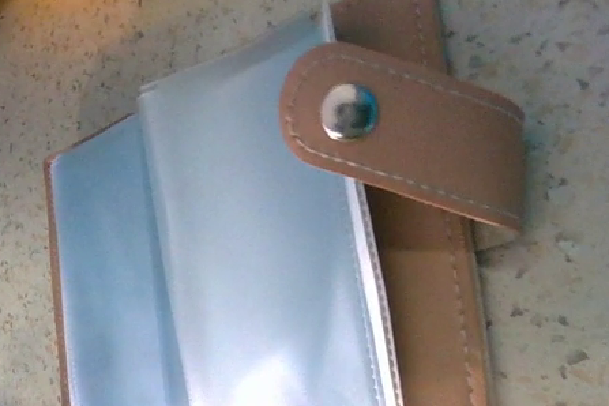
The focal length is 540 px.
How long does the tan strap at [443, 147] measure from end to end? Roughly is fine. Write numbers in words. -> forty-five millimetres
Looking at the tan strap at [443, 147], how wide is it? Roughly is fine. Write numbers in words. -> twenty-two millimetres
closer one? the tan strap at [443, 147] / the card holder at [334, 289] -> the tan strap
